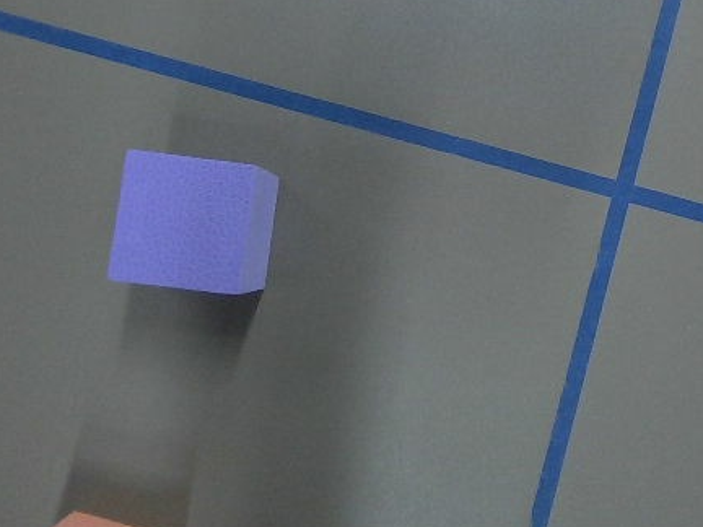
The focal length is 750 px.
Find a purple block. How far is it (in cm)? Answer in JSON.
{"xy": [196, 217], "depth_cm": 35.0}
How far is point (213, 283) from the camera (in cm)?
34.8
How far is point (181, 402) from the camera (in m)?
0.40
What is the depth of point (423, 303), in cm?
41.2
